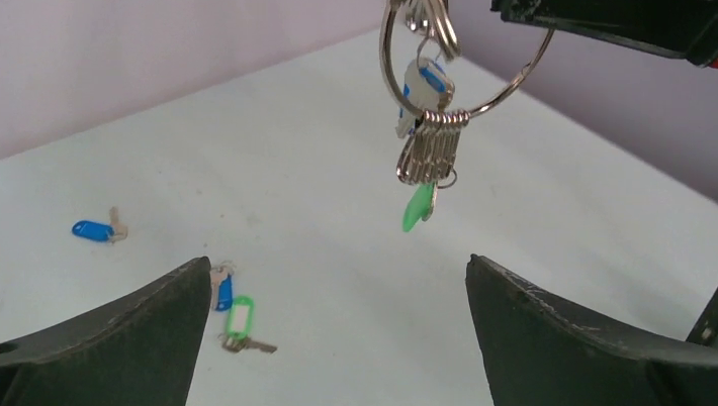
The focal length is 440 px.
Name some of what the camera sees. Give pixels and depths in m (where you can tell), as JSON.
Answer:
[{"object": "blue-tagged key", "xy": [223, 292], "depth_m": 0.452}, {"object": "green-tagged key", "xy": [238, 319], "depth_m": 0.433}, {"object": "green tag", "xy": [416, 208]}, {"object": "keyring", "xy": [385, 41]}]

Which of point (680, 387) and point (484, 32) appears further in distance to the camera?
point (484, 32)

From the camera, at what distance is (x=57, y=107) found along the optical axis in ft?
1.818

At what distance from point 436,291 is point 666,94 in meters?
0.513

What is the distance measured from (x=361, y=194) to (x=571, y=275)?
277mm

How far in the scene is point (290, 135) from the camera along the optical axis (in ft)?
2.094

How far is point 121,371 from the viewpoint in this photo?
85 millimetres

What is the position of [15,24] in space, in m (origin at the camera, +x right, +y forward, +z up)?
(-0.385, 0.474, 0.200)

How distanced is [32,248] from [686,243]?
0.806 metres

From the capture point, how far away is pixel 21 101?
1.711 feet

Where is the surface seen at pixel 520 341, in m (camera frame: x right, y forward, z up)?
(0.039, 0.105, -0.033)

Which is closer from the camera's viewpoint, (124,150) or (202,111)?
(124,150)

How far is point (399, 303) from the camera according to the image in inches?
18.65

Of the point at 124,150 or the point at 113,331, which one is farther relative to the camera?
the point at 124,150

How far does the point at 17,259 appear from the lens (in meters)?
0.447

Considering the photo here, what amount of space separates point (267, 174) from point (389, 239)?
186mm

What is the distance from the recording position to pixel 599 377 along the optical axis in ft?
0.239

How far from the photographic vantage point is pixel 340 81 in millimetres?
750
